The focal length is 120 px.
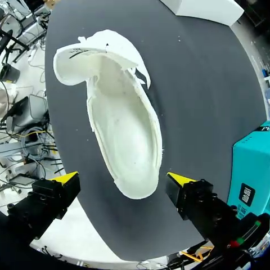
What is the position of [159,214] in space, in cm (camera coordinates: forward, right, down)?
(24.2, 6.5, 19.5)

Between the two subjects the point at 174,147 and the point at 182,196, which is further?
the point at 174,147

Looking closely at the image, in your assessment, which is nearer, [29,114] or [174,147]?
[174,147]

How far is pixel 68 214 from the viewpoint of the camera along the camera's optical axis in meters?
1.046

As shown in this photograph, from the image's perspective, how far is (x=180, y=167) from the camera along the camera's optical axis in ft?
0.764

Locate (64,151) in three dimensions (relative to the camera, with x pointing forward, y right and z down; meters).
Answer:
(0.224, -0.150, 0.037)

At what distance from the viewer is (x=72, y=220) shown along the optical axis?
1.053m

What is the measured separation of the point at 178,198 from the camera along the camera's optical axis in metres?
0.082

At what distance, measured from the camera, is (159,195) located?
0.237 metres

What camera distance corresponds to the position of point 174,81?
219 millimetres

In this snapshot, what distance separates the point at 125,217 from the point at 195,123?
27.0cm

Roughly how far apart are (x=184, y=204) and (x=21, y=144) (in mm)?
1067

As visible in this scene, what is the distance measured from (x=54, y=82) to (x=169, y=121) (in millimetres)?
272

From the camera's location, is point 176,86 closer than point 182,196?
No

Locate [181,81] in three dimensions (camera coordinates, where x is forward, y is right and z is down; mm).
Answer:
(220, 100, -112)

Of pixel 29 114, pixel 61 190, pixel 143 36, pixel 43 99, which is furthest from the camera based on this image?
pixel 43 99

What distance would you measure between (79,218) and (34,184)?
4.932ft

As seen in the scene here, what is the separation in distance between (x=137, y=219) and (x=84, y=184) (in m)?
0.157

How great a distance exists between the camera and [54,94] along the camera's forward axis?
214 millimetres

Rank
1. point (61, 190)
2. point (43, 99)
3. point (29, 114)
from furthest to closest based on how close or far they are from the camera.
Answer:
point (43, 99) > point (29, 114) > point (61, 190)

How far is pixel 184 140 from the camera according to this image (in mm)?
229

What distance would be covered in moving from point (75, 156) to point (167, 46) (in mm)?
324

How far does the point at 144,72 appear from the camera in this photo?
0.215 meters
